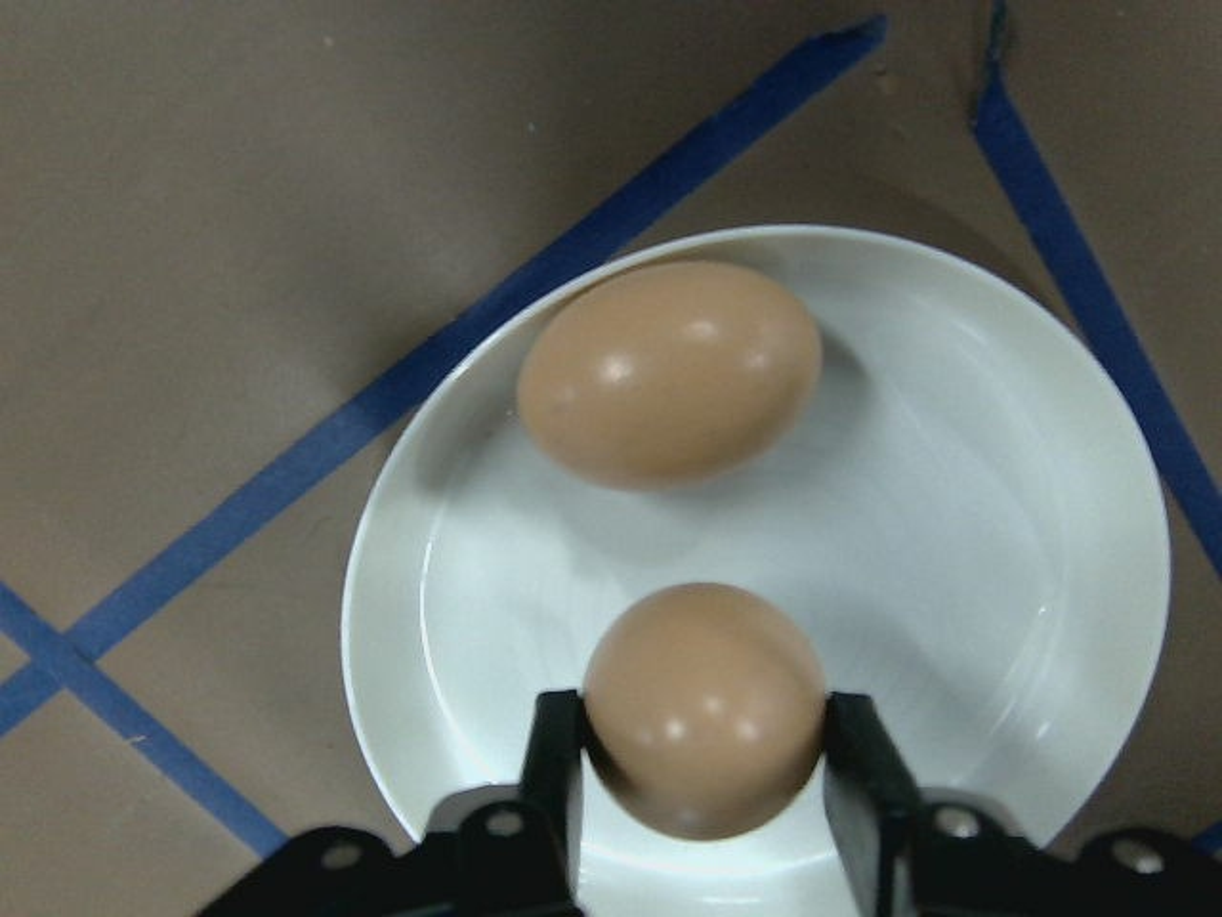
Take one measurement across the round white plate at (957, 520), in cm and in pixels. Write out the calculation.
Actual size ≈ 17.4 cm
Opposite edges: (358, 529), (1168, 537)
Apparent size = √((1168 − 358)² + (537 − 529)²) = 810 px
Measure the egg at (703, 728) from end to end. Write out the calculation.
Actual size ≈ 4.1 cm
Opposite edges: (703, 583), (703, 839)
Apparent size = 839 − 583 = 256 px
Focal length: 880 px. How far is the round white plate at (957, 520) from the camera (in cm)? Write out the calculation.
Depth = focal length × actual size ÷ apparent size = 880 × 17.4 ÷ 810 = 18.9 cm
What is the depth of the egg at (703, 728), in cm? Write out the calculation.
Depth = focal length × actual size ÷ apparent size = 880 × 4.1 ÷ 256 = 14.1 cm
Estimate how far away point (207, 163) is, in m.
0.175
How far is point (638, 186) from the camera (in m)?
0.182
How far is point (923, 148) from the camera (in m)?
0.184
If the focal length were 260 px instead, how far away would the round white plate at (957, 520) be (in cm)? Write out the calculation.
Depth = focal length × actual size ÷ apparent size = 260 × 17.4 ÷ 810 = 5.6 cm
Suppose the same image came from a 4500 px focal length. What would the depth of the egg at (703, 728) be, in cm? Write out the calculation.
Depth = focal length × actual size ÷ apparent size = 4500 × 4.1 ÷ 256 = 72.1 cm
